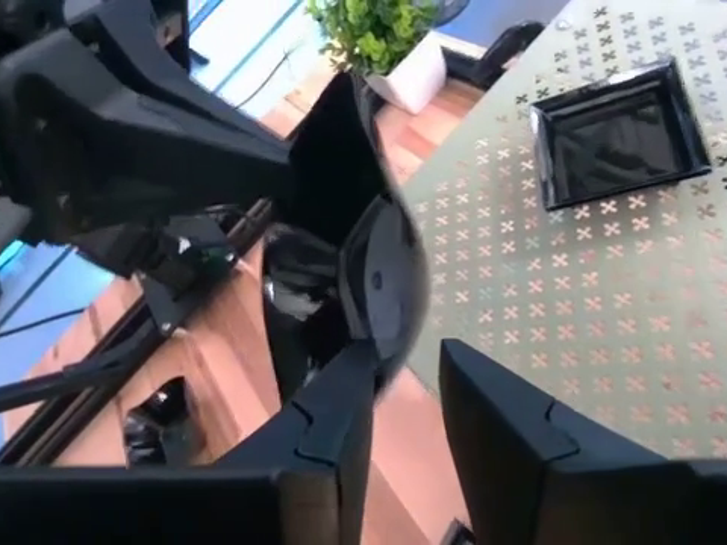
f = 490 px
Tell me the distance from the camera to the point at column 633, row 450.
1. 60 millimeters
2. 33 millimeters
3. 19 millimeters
1
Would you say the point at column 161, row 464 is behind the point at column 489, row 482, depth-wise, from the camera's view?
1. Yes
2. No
1
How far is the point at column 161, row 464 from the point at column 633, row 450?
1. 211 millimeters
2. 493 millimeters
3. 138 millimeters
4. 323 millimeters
2
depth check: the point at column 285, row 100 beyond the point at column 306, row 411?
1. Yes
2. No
1
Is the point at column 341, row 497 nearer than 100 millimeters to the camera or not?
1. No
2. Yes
2
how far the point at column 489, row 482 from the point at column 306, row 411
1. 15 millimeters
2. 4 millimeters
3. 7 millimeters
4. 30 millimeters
4
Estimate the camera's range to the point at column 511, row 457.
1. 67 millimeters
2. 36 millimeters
1
